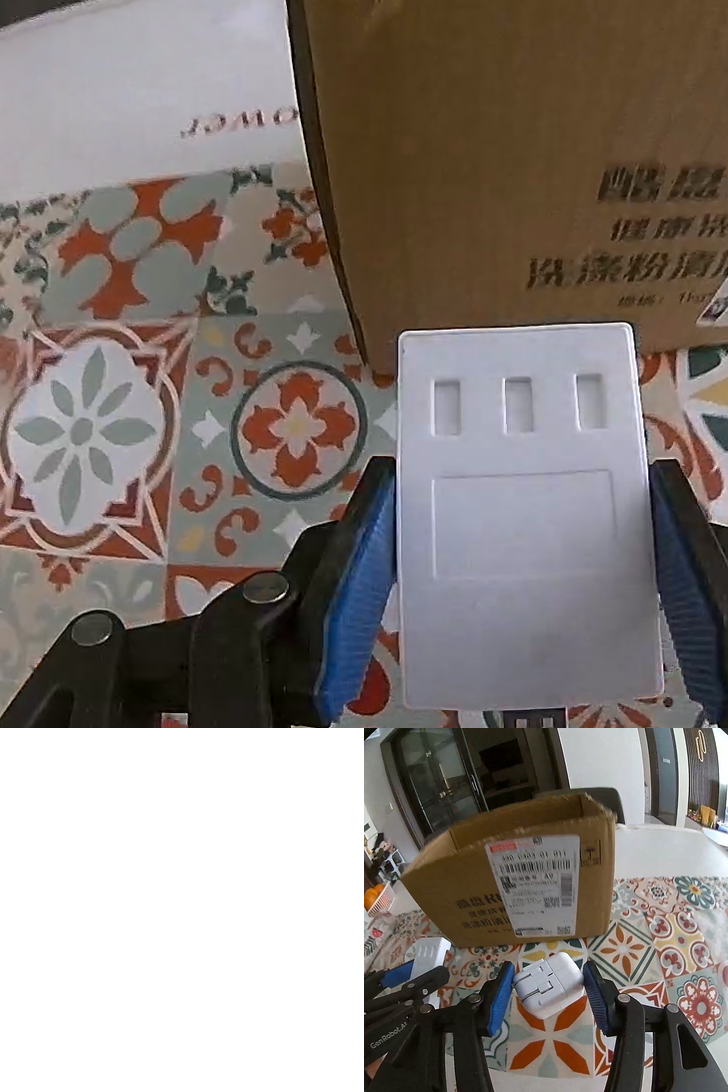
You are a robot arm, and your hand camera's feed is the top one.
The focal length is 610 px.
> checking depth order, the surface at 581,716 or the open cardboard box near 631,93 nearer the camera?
the open cardboard box near 631,93
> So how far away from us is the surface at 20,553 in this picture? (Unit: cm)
20.5 cm
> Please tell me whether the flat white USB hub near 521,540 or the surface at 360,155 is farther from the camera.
the surface at 360,155
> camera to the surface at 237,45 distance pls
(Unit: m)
0.377 m
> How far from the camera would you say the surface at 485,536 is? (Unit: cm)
10.8 cm
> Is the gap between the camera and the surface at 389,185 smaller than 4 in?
no
